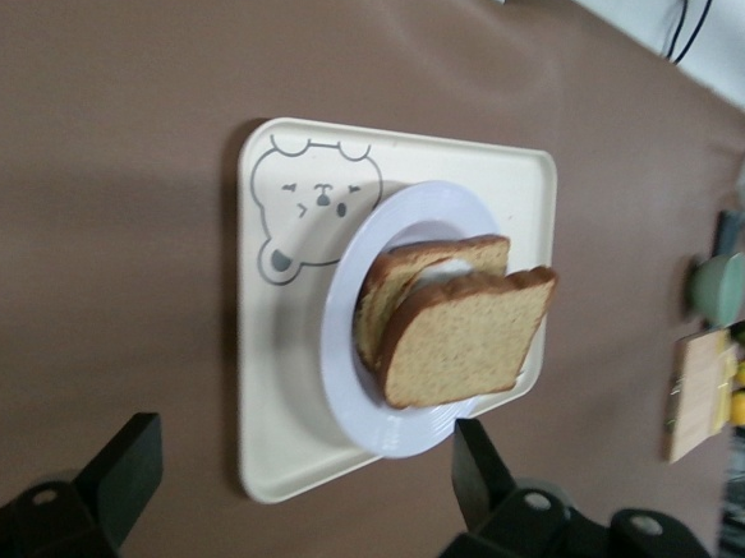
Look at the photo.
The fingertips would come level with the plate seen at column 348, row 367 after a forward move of 190 millimeters.
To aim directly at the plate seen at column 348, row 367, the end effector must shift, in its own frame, down.
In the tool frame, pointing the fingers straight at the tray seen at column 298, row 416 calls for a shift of 21 millimeters to the left and 74 millimeters down.
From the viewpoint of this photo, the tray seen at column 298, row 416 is 368 millimeters away.
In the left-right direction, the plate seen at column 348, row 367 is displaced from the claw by 16 millimeters to the right.
